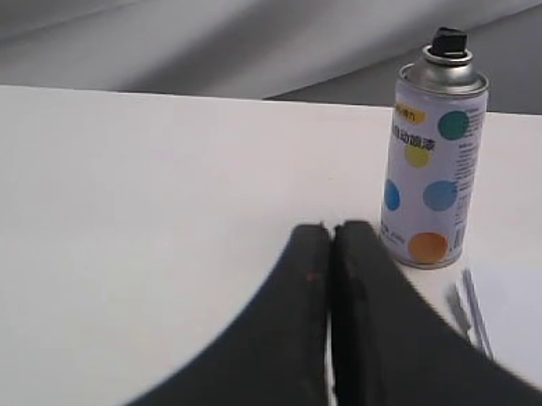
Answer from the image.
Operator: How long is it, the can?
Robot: about 16.3 cm
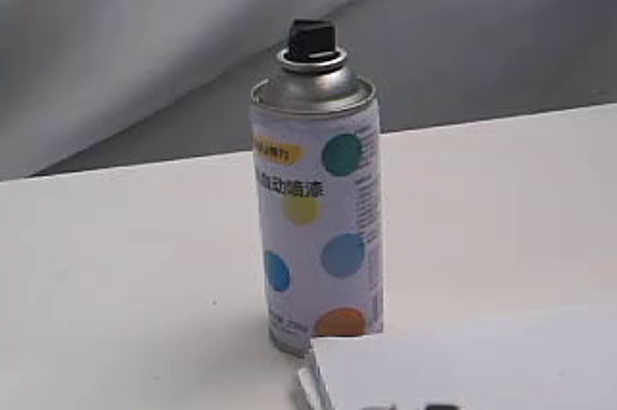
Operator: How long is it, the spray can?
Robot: about 15.0 cm
